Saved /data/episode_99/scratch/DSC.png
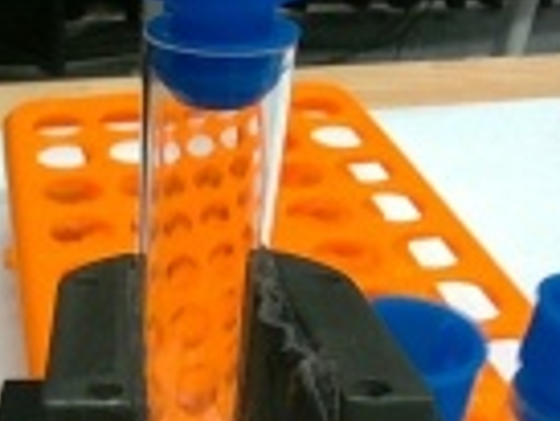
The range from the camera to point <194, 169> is 75 mm.
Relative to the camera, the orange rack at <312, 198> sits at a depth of 268 mm.
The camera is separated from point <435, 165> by 396 mm.
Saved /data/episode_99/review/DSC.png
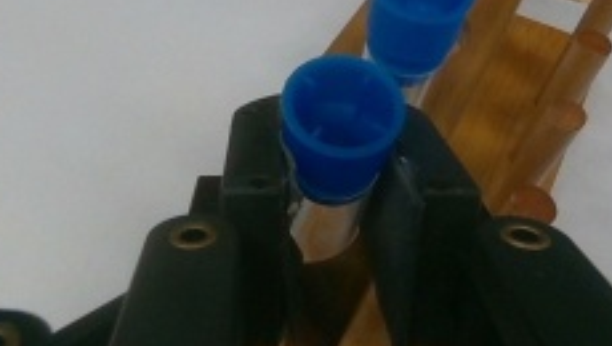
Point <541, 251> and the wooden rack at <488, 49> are 84 mm apart.
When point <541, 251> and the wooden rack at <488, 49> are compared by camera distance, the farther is the wooden rack at <488, 49>.
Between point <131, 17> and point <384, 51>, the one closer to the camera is point <384, 51>.
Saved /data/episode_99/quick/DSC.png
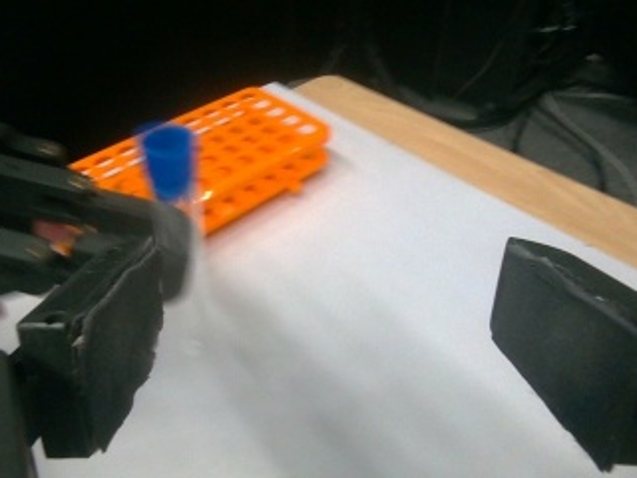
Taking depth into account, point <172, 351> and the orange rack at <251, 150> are 177 mm apart.
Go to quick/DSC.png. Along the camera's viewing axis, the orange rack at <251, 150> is 367 mm out.
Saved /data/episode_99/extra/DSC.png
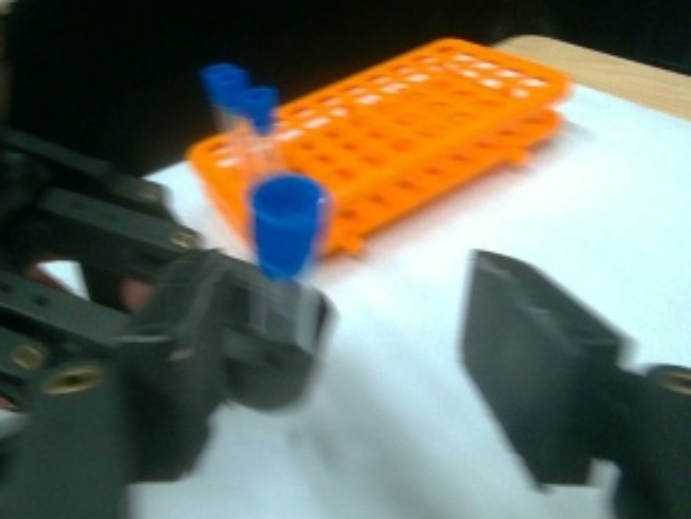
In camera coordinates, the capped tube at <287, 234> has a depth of 104 mm.
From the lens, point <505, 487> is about 211 mm away.
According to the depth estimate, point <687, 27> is 1265 mm from the camera.
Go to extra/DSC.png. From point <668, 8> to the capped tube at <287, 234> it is 1494 mm.
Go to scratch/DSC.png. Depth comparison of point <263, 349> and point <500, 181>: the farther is point <500, 181>.
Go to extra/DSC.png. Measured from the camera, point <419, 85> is 374 mm away.
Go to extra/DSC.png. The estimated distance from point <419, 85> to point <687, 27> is 1232 mm.
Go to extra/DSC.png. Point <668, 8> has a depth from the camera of 1253 mm.
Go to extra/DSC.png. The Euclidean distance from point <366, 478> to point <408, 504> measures 20 mm.
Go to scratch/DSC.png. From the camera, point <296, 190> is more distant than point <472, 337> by 176 mm.
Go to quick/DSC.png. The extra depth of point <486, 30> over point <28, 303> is 1028 mm.
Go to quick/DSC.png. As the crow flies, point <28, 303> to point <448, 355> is 309 mm.
